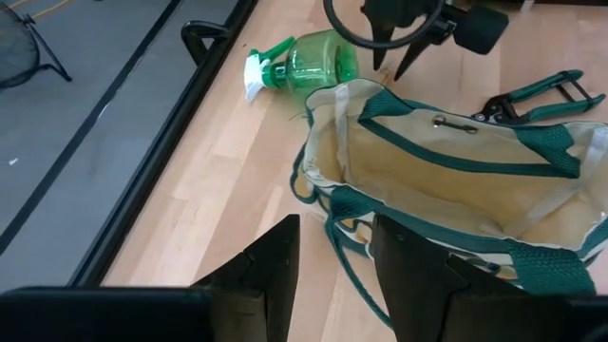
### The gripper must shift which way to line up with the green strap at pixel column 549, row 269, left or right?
right

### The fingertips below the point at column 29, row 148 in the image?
yes

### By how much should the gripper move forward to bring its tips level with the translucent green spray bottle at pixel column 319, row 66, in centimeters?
26.2 centimeters

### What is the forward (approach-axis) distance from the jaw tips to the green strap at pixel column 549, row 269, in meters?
0.020 meters

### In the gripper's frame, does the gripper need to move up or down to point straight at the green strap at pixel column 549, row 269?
down

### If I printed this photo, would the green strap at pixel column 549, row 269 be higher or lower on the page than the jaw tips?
lower

